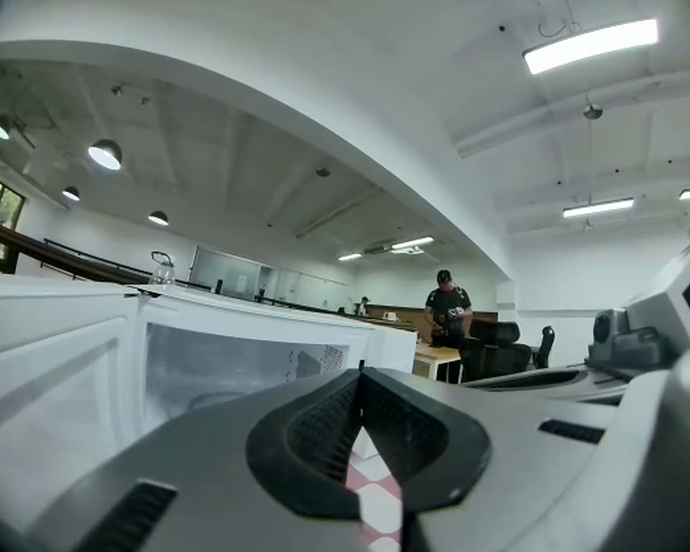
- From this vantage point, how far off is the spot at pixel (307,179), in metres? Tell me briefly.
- The depth of the spot at pixel (307,179) is 3.408 metres.
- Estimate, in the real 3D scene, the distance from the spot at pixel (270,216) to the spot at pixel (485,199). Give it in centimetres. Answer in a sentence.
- The actual distance between the spot at pixel (270,216) and the spot at pixel (485,199) is close to 483.3 centimetres.
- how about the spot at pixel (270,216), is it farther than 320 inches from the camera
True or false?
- false
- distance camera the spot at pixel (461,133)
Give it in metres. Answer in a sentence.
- The camera sees the spot at pixel (461,133) at a depth of 2.125 metres.
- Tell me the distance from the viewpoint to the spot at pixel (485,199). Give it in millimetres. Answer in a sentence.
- The camera sees the spot at pixel (485,199) at a depth of 2783 millimetres.
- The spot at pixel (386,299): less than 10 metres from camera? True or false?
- true
